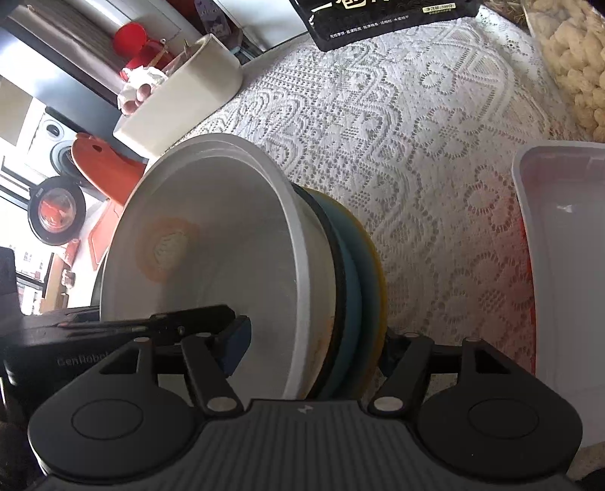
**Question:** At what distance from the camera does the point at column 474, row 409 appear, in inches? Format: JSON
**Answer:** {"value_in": 2}

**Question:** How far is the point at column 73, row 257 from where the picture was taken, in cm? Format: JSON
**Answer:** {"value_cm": 195}

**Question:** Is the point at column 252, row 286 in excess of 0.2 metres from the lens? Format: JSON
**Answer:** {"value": false}

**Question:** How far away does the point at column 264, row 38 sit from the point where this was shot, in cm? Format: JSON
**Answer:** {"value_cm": 123}

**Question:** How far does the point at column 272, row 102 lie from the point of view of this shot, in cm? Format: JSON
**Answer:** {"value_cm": 33}

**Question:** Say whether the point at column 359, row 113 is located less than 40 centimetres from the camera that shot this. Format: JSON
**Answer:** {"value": true}

